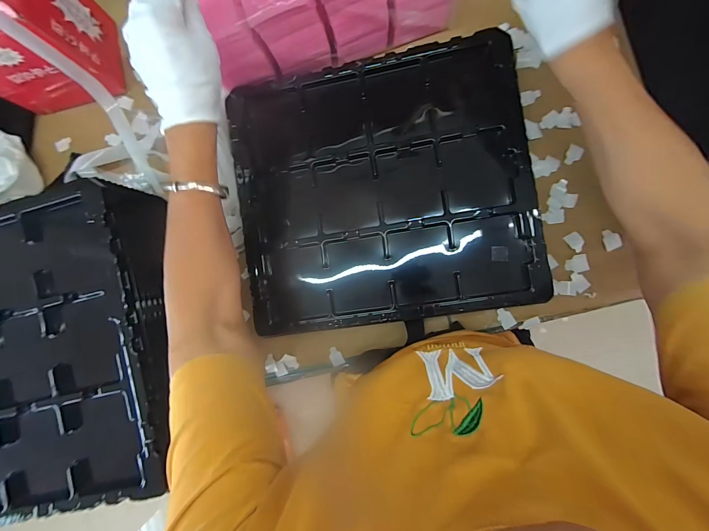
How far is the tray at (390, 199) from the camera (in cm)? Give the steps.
Edge pixels: (241, 216), (532, 166)
Real span ≈ 39.3 cm
Span in the image = √((532 - 241)² + (216 - 166)²) = 295 px
Focal length ≈ 310 px
Distance from the camera = focal length · real span / span in the image = 310 · 39.3 / 295 = 41.3 cm
